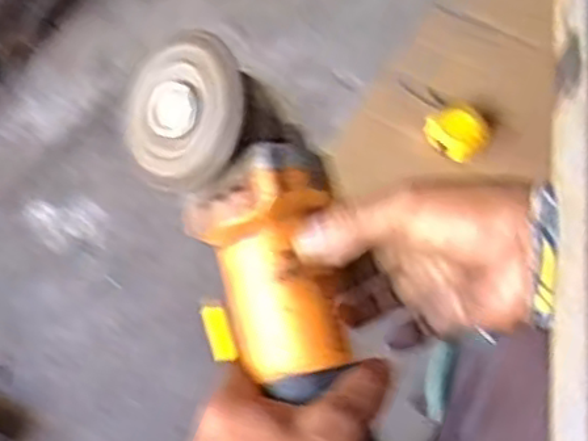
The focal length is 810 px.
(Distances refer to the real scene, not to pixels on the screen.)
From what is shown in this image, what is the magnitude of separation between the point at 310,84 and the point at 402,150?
0.542 ft

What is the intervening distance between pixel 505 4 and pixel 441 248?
2.866 ft

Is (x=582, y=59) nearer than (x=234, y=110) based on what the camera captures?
Yes

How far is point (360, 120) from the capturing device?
102.8 cm

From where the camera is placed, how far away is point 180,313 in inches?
35.30

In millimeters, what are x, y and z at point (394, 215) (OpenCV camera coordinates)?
(47, -2, 379)

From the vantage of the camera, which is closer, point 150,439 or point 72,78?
point 150,439

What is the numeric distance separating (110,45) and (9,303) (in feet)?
1.341

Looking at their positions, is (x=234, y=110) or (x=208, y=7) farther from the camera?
(x=208, y=7)

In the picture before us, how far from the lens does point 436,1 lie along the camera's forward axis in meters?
1.152

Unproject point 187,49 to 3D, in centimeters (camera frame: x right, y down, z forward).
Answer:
(-5.6, -9.0, 42.2)

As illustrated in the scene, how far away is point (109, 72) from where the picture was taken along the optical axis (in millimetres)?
1090

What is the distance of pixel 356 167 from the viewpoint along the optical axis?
101.0 cm

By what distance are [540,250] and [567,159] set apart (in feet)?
0.136

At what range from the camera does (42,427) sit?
2.720ft

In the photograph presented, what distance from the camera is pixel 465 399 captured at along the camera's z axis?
397 millimetres

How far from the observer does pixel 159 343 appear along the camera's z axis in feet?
2.897

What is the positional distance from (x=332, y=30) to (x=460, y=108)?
0.761ft

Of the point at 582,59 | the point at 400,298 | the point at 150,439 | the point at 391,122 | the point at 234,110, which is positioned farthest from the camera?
the point at 391,122

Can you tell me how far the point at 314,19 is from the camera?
1.144 m

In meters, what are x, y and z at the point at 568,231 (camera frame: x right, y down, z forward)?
(0.115, 0.005, 0.343)

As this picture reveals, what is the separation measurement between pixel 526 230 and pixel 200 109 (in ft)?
0.574

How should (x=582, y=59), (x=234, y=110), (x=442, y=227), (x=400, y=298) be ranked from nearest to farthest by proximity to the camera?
(x=582, y=59), (x=442, y=227), (x=234, y=110), (x=400, y=298)
